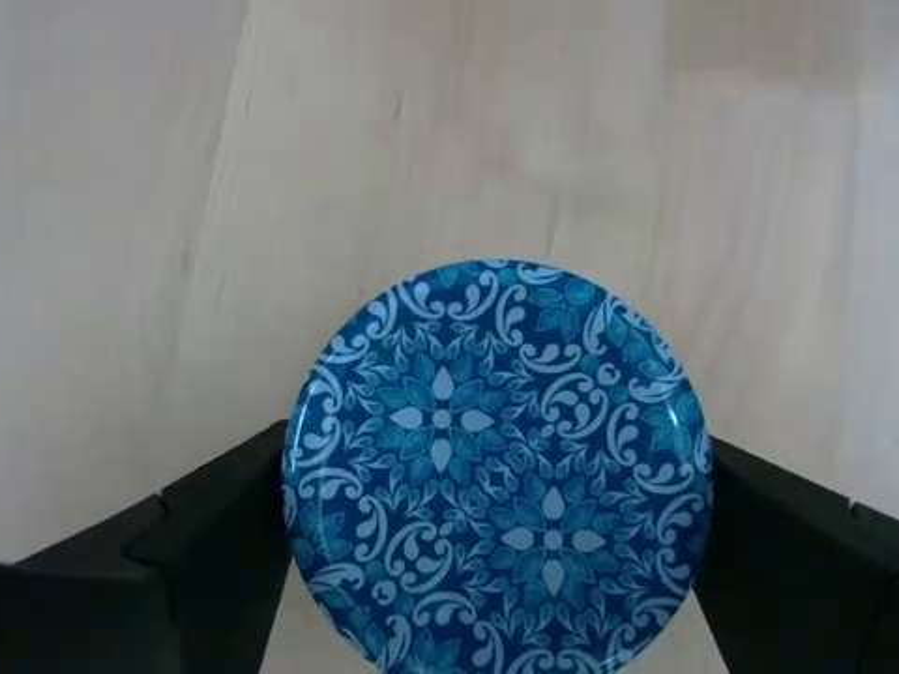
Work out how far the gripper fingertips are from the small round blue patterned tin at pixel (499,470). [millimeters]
23
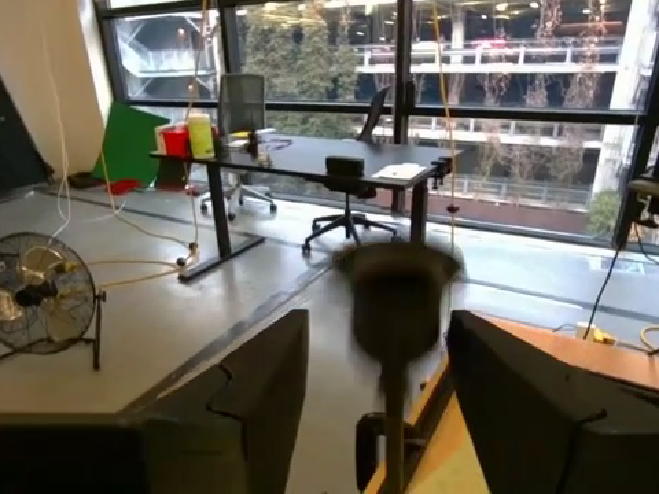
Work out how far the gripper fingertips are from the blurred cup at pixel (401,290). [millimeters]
14
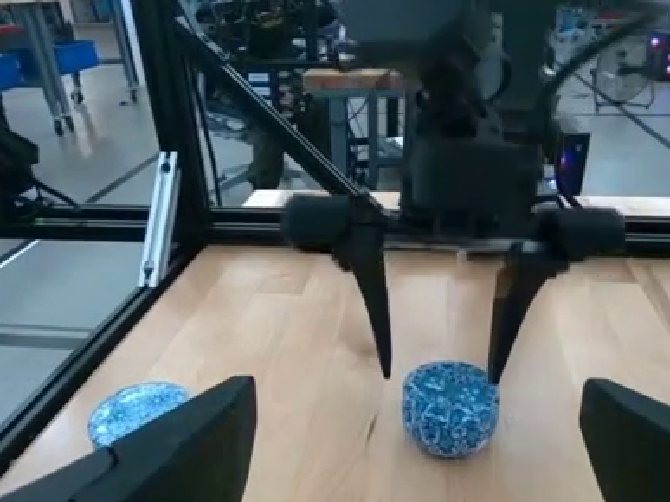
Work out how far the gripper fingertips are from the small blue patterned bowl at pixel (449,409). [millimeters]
240
